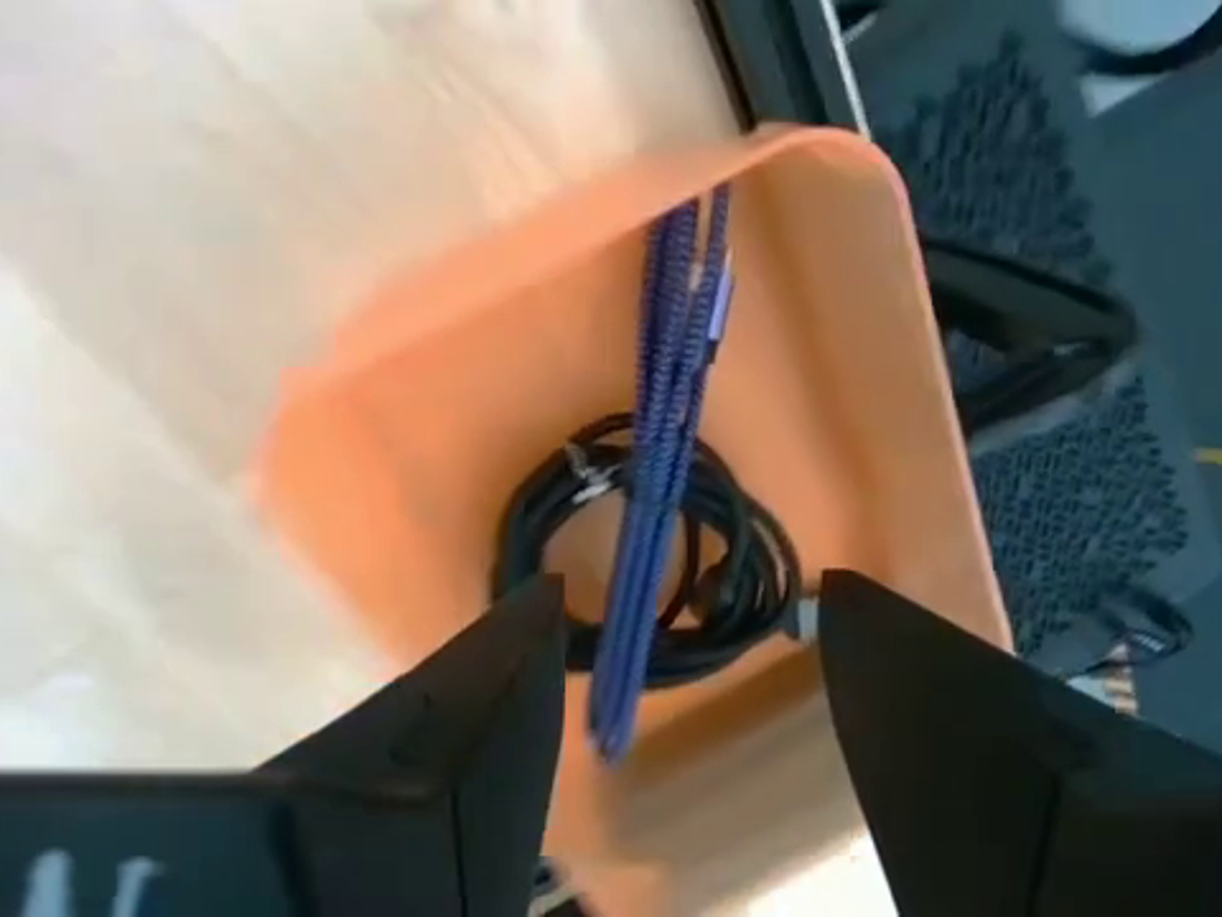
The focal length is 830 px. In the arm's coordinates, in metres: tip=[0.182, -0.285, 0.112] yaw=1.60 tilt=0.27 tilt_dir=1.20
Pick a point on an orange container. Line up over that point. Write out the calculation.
Orange container: at (479, 357)
Where the gripper would land: (547, 354)
Offset right in the picture ≈ -0.016 m
Offset up in the picture ≈ -0.001 m
Picture right, in the arm's axes = (cos(yaw), sin(yaw)) = (cos(1.60), sin(1.60)) = (-0.029, 1.000)
Picture up, in the arm's axes = (-sin(yaw), cos(yaw)) = (-1.000, -0.029)
Move = offset right × picture right + offset up × picture up = -0.016 × (-0.029, 1.000) + (-0.001) × (-1.000, -0.029) = (0.001, -0.016) m
Target = tip + move = (0.182, -0.285) + (0.001, -0.016) = (0.183, -0.301) m
Distance to move = √(0.001² + (-0.016)²) = 0.016 m
Lined up already (within 0.02 m)? 0.016 < 0.02, so yes
